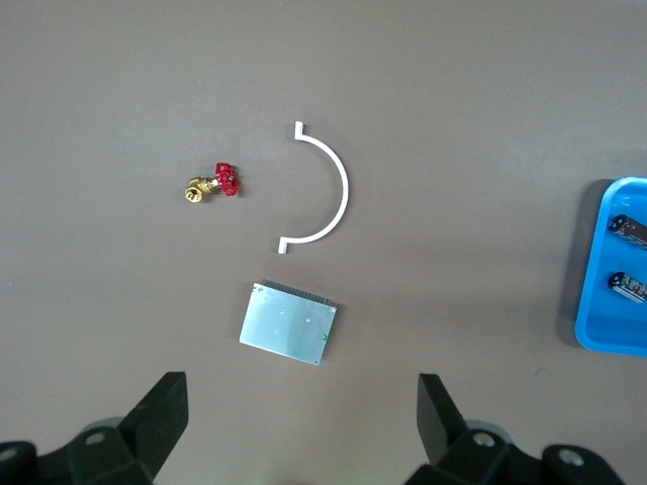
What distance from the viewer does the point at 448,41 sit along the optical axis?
0.565 metres

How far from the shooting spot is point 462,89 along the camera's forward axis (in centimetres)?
57.4

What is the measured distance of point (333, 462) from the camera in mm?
668

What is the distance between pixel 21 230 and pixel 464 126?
0.722 m

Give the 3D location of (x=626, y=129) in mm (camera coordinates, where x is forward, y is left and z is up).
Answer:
(571, -440, 172)

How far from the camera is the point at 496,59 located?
1.856 feet

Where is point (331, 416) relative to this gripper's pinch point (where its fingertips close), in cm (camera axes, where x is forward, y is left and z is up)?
(49.2, -1.8, -22.4)

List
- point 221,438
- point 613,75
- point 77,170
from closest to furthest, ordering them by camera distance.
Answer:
1. point 613,75
2. point 77,170
3. point 221,438

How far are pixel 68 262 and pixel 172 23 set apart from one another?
0.412 metres

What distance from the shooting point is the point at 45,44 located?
1.938ft

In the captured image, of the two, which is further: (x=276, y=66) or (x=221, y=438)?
(x=221, y=438)

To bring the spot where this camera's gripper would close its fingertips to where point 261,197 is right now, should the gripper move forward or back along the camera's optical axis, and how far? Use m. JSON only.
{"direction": "forward", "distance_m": 0.446}

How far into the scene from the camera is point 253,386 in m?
0.655

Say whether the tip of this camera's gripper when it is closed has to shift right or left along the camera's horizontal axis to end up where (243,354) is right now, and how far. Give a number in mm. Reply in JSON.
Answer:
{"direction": "left", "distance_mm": 128}

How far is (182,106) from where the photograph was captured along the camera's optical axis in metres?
0.596

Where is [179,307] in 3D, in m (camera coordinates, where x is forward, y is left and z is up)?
(0.642, 0.242, -0.100)

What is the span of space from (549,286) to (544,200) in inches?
5.31

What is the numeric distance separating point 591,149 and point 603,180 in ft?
0.165

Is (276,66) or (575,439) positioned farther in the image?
(575,439)

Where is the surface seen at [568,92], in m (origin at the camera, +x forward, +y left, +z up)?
(0.568, -0.354, 0.226)

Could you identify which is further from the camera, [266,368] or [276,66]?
[266,368]

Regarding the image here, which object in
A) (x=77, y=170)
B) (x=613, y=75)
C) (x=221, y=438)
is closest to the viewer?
(x=613, y=75)

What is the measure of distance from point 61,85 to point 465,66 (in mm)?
614

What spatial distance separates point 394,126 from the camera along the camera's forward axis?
586 mm

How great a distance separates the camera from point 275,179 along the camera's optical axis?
0.606 metres

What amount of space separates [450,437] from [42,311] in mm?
746

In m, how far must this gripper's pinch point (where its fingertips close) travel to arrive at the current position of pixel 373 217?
0.463
